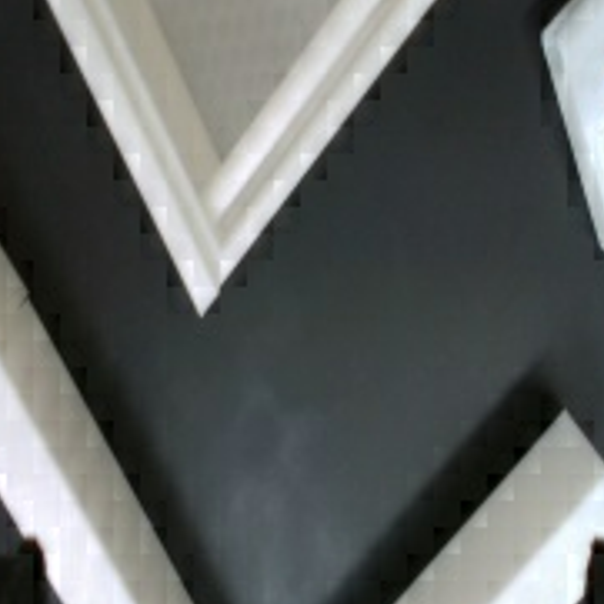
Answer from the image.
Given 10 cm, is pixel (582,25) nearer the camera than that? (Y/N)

N

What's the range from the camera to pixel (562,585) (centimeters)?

Somewhere near 19.8 cm.

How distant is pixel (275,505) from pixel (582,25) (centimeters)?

About 14.9 cm apart.

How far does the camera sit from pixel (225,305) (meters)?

Maybe 0.201 m.

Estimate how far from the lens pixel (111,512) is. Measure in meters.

0.194 m.

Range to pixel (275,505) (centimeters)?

I'd estimate 21.7 cm.

